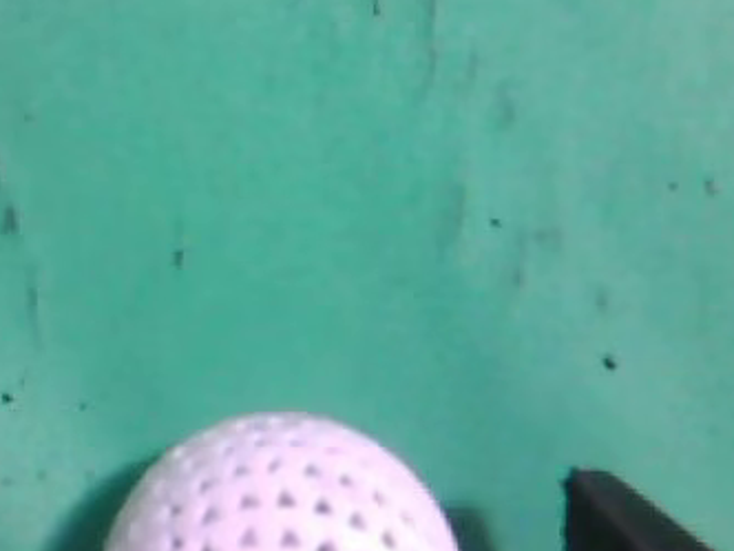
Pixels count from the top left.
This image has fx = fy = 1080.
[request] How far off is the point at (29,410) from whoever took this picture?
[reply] 132 millimetres.
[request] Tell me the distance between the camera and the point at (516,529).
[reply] 143 millimetres.
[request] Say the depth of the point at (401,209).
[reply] 139 millimetres.
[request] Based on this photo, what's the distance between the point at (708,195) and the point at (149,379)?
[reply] 75 millimetres.
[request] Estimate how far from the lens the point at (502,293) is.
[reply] 141 millimetres.
